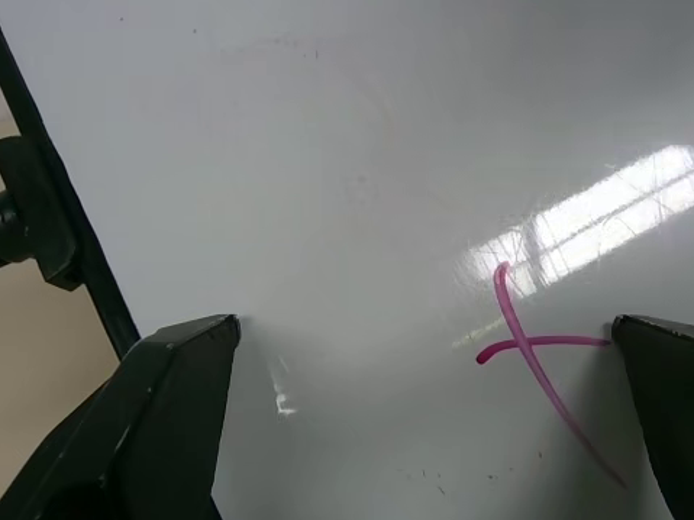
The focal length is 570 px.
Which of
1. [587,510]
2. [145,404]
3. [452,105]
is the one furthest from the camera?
[452,105]

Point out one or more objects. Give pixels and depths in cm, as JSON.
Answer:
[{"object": "red cross", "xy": [535, 364], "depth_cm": 10.0}]

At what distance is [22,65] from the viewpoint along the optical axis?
0.407ft

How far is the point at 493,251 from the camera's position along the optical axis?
0.350 feet

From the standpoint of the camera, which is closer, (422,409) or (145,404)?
(145,404)

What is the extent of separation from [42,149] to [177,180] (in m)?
0.03

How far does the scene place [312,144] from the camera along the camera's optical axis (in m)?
0.12

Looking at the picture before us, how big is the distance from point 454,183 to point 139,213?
6.1 cm

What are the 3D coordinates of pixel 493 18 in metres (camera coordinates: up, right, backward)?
(0.051, 0.031, -0.121)

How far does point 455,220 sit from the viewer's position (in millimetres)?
109

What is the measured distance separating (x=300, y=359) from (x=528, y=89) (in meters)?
0.07

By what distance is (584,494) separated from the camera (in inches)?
3.64

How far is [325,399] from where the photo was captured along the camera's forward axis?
102 millimetres

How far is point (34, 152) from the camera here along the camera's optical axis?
0.12 meters

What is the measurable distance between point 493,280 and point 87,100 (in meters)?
0.09

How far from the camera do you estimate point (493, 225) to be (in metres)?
0.11

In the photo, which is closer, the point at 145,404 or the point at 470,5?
the point at 145,404

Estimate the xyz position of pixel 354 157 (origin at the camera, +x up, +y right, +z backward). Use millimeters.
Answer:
(20, 2, -115)
